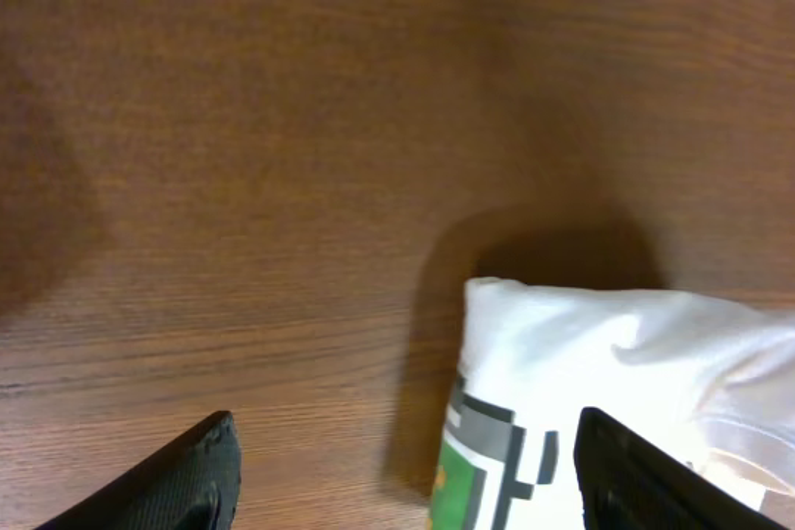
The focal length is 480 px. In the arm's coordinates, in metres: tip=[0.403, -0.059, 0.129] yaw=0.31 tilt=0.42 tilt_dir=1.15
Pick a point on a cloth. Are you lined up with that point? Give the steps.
Cloth: pixel (741, 384)
Where the gripper would land: (325, 294)
Offset right in the picture ~ 0.185 m
Offset up in the picture ~ -0.039 m
Picture right, in the arm's axes = (cos(yaw), sin(yaw)) = (cos(0.31), sin(0.31)) = (0.952, 0.305)
Picture up, in the arm's axes = (-sin(yaw), cos(yaw)) = (-0.305, 0.952)
Move = offset right * picture right + offset up * picture up = 0.185 * (0.952, 0.305) + (-0.039) * (-0.305, 0.952) = (0.188, 0.019) m
Target = tip + move = (0.403, -0.059) + (0.188, 0.019) = (0.591, -0.040) m
Distance to move = sqrt(0.188**2 + 0.019**2) = 0.189 m
Lined up (within 0.02 m)? 0.189 >= 0.02, so no
